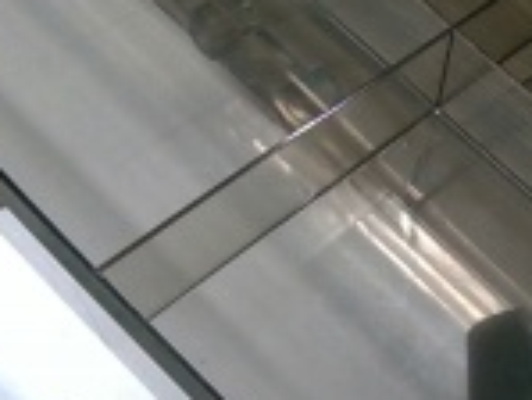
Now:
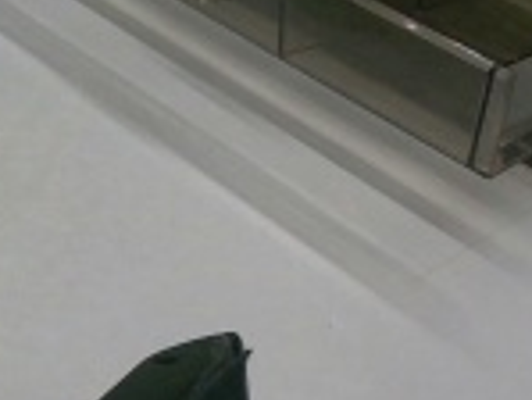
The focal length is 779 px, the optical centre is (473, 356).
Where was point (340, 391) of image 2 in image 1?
out of view
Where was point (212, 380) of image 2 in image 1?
on the gripper
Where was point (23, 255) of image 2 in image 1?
out of view
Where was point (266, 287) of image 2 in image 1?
out of view
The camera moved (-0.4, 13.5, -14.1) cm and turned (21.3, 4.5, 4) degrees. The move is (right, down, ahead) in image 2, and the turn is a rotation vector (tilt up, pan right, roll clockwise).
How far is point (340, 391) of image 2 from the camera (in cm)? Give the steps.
In image 1: out of view, so can't triangulate
Estimated depth ≈ 17.9 cm
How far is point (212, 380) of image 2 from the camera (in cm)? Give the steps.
In image 1: it moves with the camera, so can't triangulate
Estimated depth ≈ 8.5 cm
